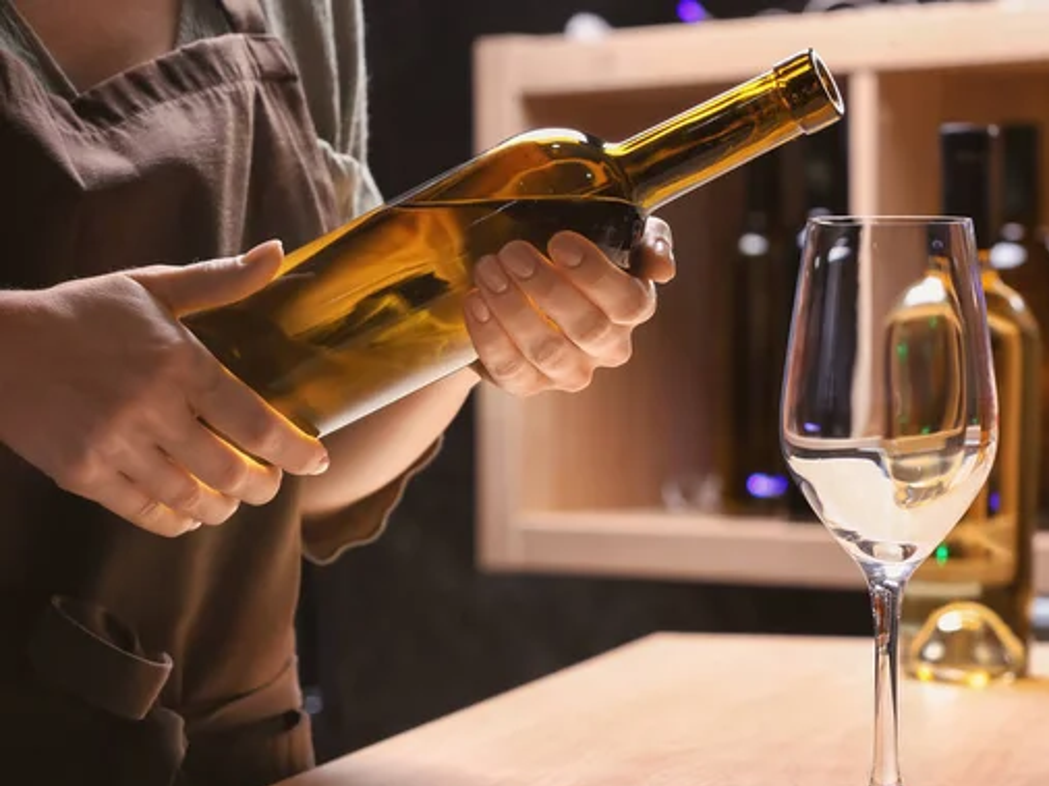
Question: Estimate the real-world distance between the blurred bottle on shelf at [1002, 519] and the bottle neck at [728, 131].
Answer: 0.4 m

Question: How do the bottle neck at [728, 131] and the blurred bottle on shelf at [1002, 519] compare, which is closer to the camera?
Answer: the bottle neck

Question: Is the wine bottle at [461, 218] out past 0.5 m from the camera? Return a boolean.
Answer: true

Question: How far back from the lens is the glass stem at [886, 689]?
Answer: 1.1 m

Question: nearer the camera? the point at [1023, 411] or the point at [233, 480]
Answer: the point at [233, 480]

Question: Give me the range from the camera to the point at [683, 326].
Answer: 2.0 m

Question: Is the point at [492, 448] less than 1 m from the camera? Return a boolean.
Answer: false

